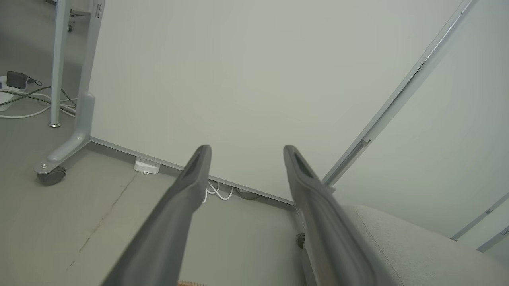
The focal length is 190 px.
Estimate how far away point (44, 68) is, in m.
1.025
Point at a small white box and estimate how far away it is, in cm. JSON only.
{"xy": [145, 166], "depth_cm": 77.5}
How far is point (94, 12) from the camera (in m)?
0.514
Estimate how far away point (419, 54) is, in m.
0.661
